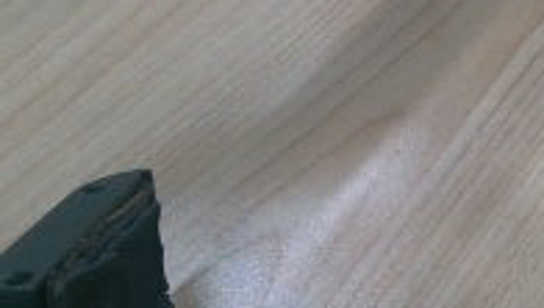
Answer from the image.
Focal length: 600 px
Query: Quick check: how far is pixel x=43, y=228 from pixel x=87, y=245 (m)? Digits only.
Result: 0.007
Query: Where along the depth axis is pixel x=351, y=131, counting from the camera (m)? Digits only.
Result: 0.135
Query: What depth does the camera see pixel x=398, y=220 at (m)? Digits only.
Result: 0.124
Query: Figure out whether pixel x=381, y=203 or pixel x=87, y=245 is nearer the camera.
Result: pixel x=87, y=245
Query: Please report the distance between the lens and pixel x=18, y=87. In m, please. Digits only.
Result: 0.144
